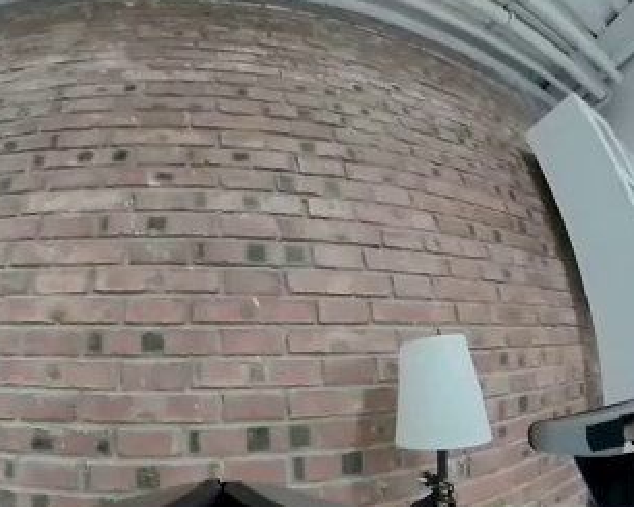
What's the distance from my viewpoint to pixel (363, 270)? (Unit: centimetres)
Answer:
68.6 centimetres
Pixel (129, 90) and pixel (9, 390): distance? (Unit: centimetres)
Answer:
74.3 centimetres
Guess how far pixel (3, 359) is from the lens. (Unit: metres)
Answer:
0.329 metres
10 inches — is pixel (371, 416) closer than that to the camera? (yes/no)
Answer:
no
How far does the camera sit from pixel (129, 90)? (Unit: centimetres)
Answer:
67.9 centimetres
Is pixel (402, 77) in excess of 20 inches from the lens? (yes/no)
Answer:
yes
